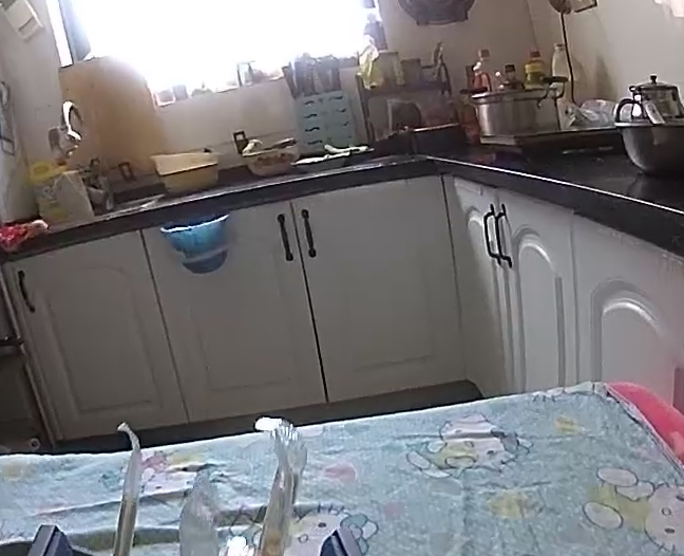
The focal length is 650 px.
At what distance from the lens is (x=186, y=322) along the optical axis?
1.746m

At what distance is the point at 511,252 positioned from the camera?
1.274 m

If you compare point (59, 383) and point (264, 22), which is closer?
point (59, 383)

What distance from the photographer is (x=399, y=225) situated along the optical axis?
1.731 m

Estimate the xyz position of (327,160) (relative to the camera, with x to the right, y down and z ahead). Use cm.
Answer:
(-3.3, -34.4, 188.3)

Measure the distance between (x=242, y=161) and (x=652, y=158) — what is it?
1.537m

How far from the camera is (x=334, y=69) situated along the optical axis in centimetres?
217.6

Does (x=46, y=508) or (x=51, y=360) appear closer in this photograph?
(x=46, y=508)

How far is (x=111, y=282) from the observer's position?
170.7cm

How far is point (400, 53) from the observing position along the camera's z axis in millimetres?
2151

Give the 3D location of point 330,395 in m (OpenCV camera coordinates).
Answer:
(-0.029, 0.333, 1.833)

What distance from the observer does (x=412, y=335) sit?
5.909 ft

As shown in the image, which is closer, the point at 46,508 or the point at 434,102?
the point at 46,508

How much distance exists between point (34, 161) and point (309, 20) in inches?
43.66

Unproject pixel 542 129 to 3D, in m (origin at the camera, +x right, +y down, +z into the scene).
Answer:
(0.512, -0.380, 1.558)

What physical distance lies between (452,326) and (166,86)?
1295mm

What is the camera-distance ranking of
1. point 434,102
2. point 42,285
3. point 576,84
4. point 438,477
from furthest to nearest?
point 434,102
point 576,84
point 42,285
point 438,477

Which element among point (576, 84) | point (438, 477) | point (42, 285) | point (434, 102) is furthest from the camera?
point (434, 102)

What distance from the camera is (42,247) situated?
167.7cm

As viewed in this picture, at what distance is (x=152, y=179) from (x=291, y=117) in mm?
520

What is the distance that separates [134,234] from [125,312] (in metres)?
0.224

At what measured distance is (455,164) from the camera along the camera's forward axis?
1.465 metres

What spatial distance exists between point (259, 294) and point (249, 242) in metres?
0.143
